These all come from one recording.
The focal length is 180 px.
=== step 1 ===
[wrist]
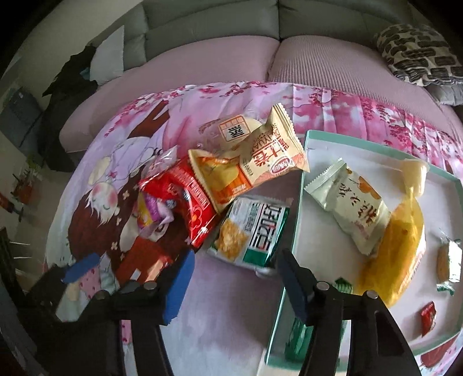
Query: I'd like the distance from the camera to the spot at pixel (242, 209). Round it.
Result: I'd estimate 6 inches.
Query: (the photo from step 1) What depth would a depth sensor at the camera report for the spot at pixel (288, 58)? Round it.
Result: The depth is 14 inches.
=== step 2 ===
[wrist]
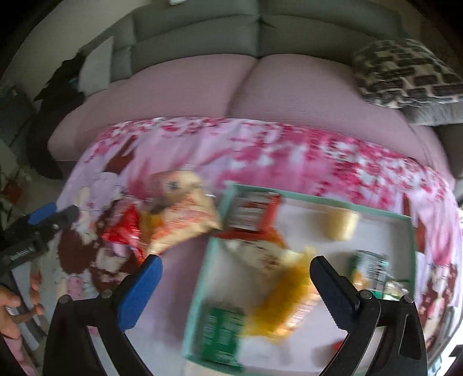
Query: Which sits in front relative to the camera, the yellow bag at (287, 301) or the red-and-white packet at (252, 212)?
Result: That would be the yellow bag.
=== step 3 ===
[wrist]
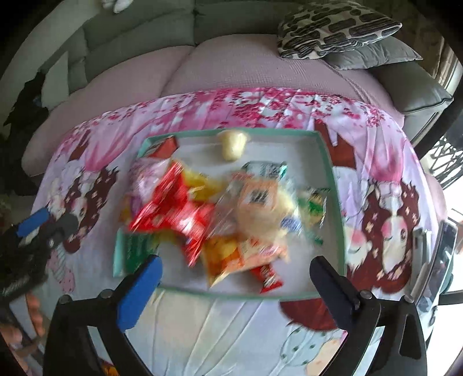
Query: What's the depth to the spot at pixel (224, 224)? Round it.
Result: Roughly 7 inches.
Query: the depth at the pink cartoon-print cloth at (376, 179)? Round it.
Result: That's 9 inches.
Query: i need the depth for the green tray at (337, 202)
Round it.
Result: It's 8 inches away.
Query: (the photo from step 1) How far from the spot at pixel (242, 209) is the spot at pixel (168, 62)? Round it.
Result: approx 28 inches
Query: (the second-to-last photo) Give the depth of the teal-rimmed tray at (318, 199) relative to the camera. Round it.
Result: Roughly 8 inches from the viewpoint.
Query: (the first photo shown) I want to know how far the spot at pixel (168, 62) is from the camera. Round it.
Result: It's roughly 19 inches from the lens.
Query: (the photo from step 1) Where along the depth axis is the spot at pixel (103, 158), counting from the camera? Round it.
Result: 11 inches.
